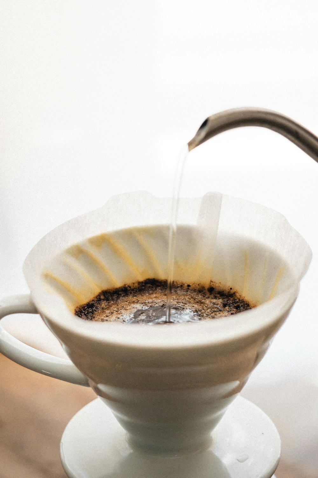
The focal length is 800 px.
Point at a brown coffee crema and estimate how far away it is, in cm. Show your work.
Location: (154, 303)
Edges: (76, 308), (250, 304)
Size in the image = √((250 - 76)² + (308 - 304)²) = 174 px
Actual size ≈ 7.6 cm
Distance = focal length · actual size / size in the image = 800 · 7.6 / 174 = 34.9 cm
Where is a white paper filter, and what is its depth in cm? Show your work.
Location: (143, 249)
Edges: (26, 258), (305, 242)
Size in the image = √((305 - 26)² + (258 - 242)²) = 279 px
Actual size ≈ 12.1 cm
Distance = focal length · actual size / size in the image = 800 · 12.1 / 279 = 34.7 cm
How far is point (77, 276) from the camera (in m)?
0.338
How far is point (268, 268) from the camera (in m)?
0.322
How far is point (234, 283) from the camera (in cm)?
34.8
